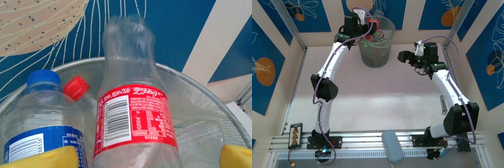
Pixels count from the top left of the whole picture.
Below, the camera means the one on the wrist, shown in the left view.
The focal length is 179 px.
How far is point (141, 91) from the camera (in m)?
0.138
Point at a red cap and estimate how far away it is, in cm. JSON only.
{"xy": [75, 87], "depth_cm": 19.1}
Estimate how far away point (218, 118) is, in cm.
23.3
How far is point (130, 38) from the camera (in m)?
0.189
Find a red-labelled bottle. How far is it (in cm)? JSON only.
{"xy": [134, 125], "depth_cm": 11.9}
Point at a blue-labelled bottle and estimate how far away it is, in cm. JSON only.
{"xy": [42, 125], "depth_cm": 13.1}
